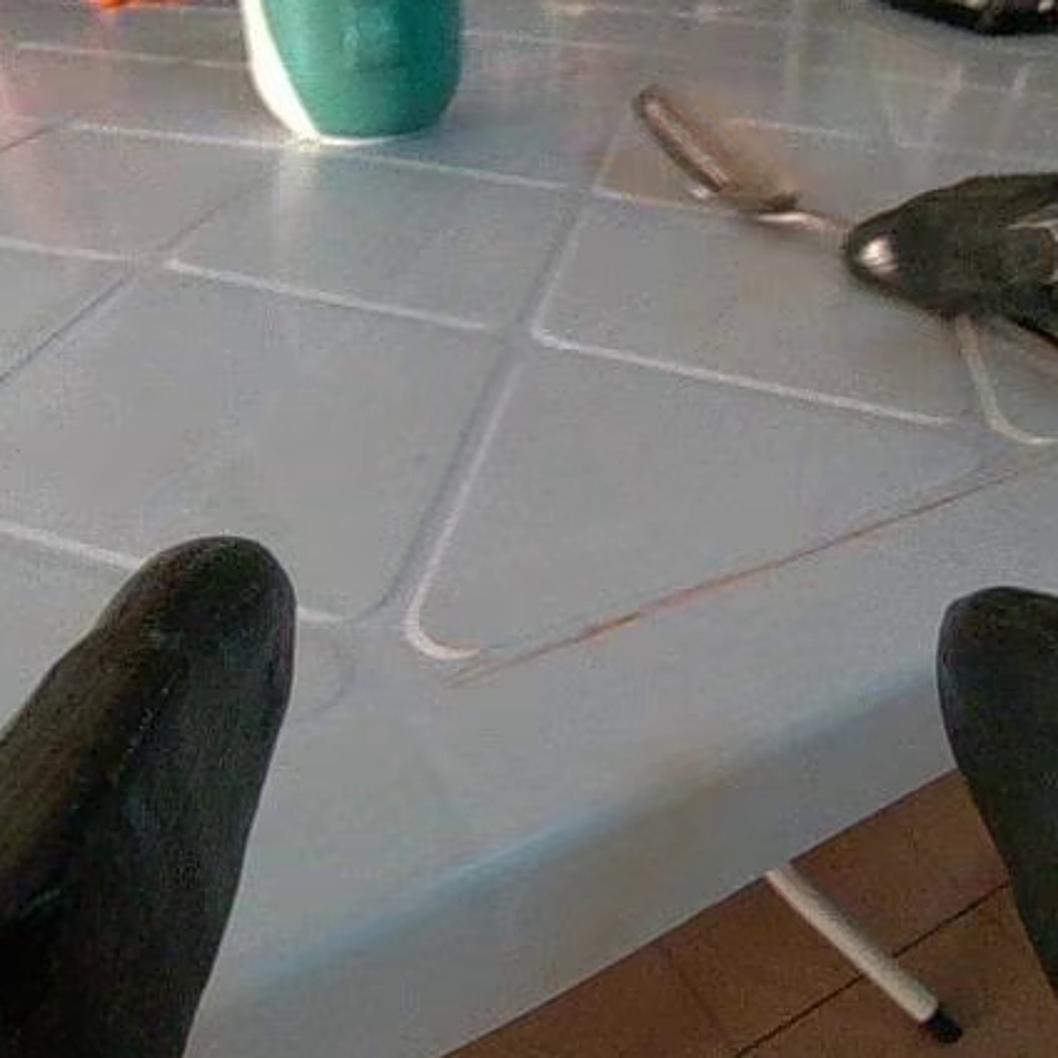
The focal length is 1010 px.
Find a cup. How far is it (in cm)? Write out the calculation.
Pixel: (355, 36)
Edge pixels: (245, 47), (460, 47)
Size in the image = 460 - 245 = 215 px
Physical size ≈ 7.5 cm
Distance from the camera = focal length * physical size / size in the image = 1010 * 7.5 / 215 = 35.2 cm
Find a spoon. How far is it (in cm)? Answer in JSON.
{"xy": [712, 163], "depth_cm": 32.6}
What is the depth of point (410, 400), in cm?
21.9
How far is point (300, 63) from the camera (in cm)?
33.8
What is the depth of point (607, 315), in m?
0.255
